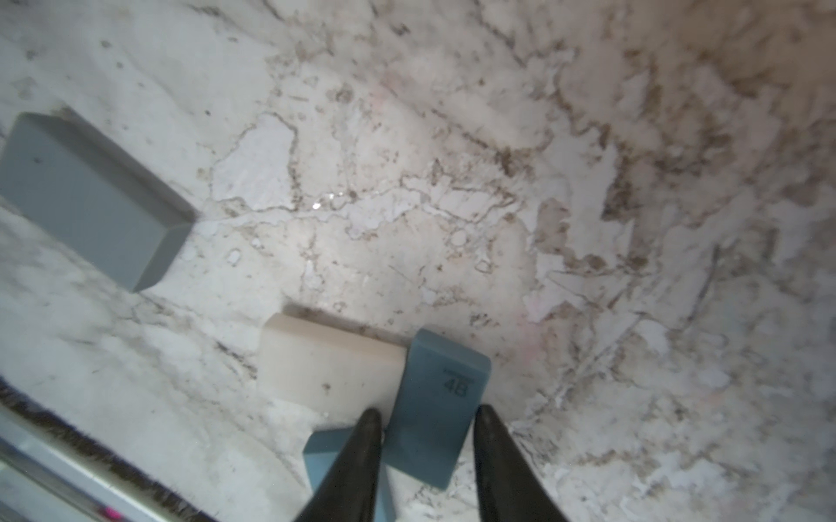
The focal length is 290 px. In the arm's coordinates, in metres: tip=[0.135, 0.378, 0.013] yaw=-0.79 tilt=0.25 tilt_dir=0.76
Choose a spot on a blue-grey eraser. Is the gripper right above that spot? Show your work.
Blue-grey eraser: pixel (448, 372)
Where the gripper would land: (421, 426)
Gap right in the picture ≈ 0.008 m
Gap up in the picture ≈ 0.020 m
Picture right, in the arm's axes = (cos(yaw), sin(yaw)) = (cos(-0.79), sin(-0.79)) = (0.704, -0.710)
Picture up, in the arm's axes = (-sin(yaw), cos(yaw)) = (0.710, 0.704)
Move = gap right * picture right + gap up * picture up = 0.008 * (0.704, -0.710) + 0.020 * (0.710, 0.704) = (0.020, 0.008) m
New position = tip + move = (0.135, 0.378) + (0.020, 0.008) = (0.155, 0.386) m
Length of the move = sqrt(0.020^2 + 0.008^2) = 0.022 m
Lined up (within 0.02 m)? 0.022 >= 0.02, so no
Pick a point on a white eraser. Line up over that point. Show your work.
White eraser: pixel (332, 370)
Where the gripper would land: (421, 426)
Gap right in the picture ≈ -0.028 m
Gap up in the picture ≈ 0.019 m
Picture right, in the arm's axes = (cos(yaw), sin(yaw)) = (cos(-0.79), sin(-0.79)) = (0.704, -0.710)
Picture up, in the arm's axes = (-sin(yaw), cos(yaw)) = (0.710, 0.704)
Move = gap right * picture right + gap up * picture up = -0.028 * (0.704, -0.710) + 0.019 * (0.710, 0.704) = (-0.006, 0.033) m
New position = tip + move = (0.135, 0.378) + (-0.006, 0.033) = (0.129, 0.411) m
Length of the move = sqrt((-0.006)^2 + 0.033^2) = 0.034 m
Lined up to begin with (within 0.02 m)? 0.034 >= 0.02, so no
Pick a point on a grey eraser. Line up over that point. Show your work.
Grey eraser: pixel (76, 185)
Where the gripper would land: (421, 426)
Gap right in the picture ≈ -0.094 m
Gap up in the picture ≈ 0.071 m
Picture right, in the arm's axes = (cos(yaw), sin(yaw)) = (cos(-0.79), sin(-0.79)) = (0.704, -0.710)
Picture up, in the arm's axes = (-sin(yaw), cos(yaw)) = (0.710, 0.704)
Move = gap right * picture right + gap up * picture up = -0.094 * (0.704, -0.710) + 0.071 * (0.710, 0.704) = (-0.016, 0.117) m
New position = tip + move = (0.135, 0.378) + (-0.016, 0.117) = (0.119, 0.495) m
Length of the move = sqrt((-0.016)^2 + 0.117^2) = 0.118 m
Lined up to begin with (within 0.02 m)? 0.118 >= 0.02, so no
